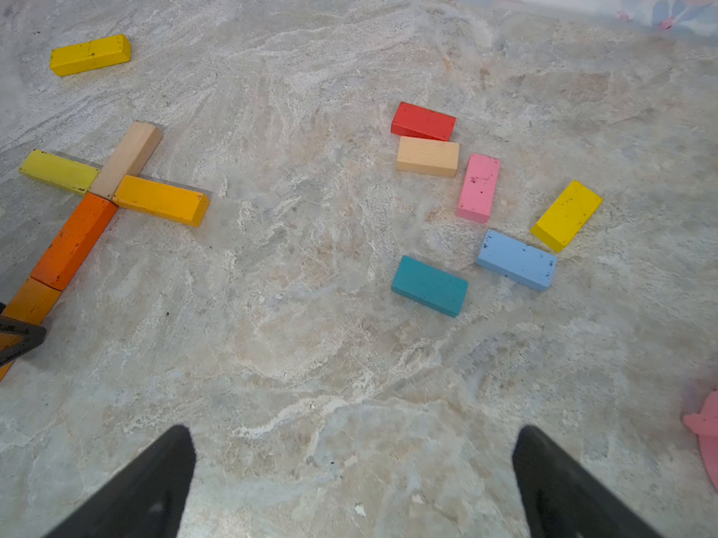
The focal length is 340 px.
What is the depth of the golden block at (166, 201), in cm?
35.5
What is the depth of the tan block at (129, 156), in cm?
34.0
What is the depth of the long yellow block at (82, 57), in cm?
39.7
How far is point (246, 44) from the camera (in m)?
0.428
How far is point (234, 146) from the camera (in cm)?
37.3
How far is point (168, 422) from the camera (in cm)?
27.9
